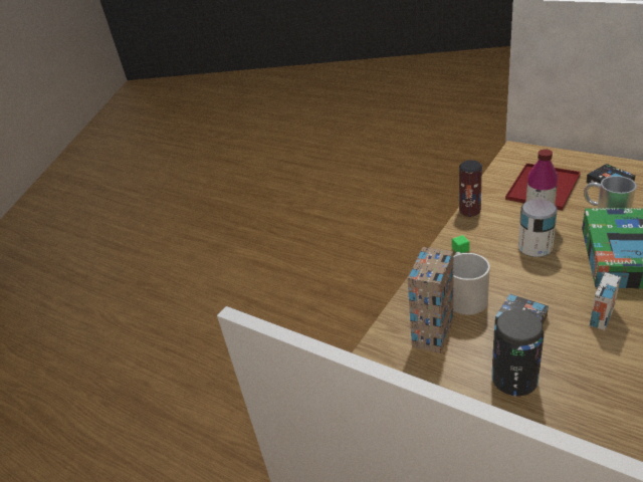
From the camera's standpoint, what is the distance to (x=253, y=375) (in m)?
0.856

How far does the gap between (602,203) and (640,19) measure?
44.8 centimetres

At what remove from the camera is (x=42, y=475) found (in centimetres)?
187.8

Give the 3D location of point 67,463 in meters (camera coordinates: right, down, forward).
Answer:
(-0.798, 0.700, 1.902)

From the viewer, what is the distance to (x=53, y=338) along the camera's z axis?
2380mm

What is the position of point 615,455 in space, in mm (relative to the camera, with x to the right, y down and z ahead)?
(282, 206, 580)

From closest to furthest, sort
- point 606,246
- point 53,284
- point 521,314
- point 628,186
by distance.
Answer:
point 521,314, point 606,246, point 628,186, point 53,284

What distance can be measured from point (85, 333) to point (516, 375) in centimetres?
185.9

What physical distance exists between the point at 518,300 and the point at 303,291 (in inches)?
51.13

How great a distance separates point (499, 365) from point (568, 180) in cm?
72.5

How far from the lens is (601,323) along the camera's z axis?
1141mm

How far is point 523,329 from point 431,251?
0.224 meters

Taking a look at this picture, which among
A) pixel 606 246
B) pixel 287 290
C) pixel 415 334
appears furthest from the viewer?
pixel 287 290

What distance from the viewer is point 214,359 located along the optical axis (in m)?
2.175

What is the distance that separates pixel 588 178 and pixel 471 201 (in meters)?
0.327

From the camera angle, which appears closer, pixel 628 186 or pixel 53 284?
pixel 628 186

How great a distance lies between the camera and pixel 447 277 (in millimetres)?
1099

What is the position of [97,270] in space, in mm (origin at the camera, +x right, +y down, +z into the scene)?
(-1001, 133, 2708)

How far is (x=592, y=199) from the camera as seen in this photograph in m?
1.482

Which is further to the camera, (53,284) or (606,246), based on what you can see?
(53,284)

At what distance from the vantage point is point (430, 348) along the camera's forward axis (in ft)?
3.793

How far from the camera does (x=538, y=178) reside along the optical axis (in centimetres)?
133.2

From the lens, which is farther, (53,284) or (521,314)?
(53,284)
